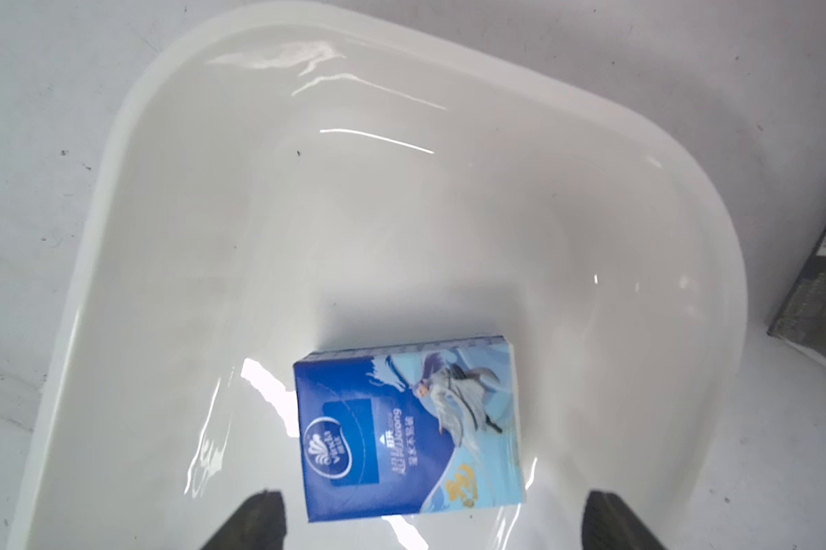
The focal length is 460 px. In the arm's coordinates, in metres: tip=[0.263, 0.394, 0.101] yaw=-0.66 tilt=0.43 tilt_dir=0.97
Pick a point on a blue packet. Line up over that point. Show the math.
Blue packet: at (409, 428)
Going straight down, the gripper lands at: (442, 426)
Gap right in the image ≈ -0.010 m
Gap up in the image ≈ 0.000 m
Image right, in the arm's axes = (cos(yaw), sin(yaw)) = (cos(-0.66), sin(-0.66)) = (0.790, -0.613)
Image up, in the arm's axes = (-sin(yaw), cos(yaw)) = (0.613, 0.790)
Move = gap right * image right + gap up * image up = -0.010 * (0.790, -0.613) + 0.000 * (0.613, 0.790) = (-0.008, 0.006) m
New position = tip + move = (0.263, 0.394) + (-0.008, 0.006) = (0.255, 0.400) m
Distance to move = sqrt((-0.008)^2 + 0.006^2) = 0.010 m
Lined up already (within 0.02 m)? 0.010 < 0.02, so yes
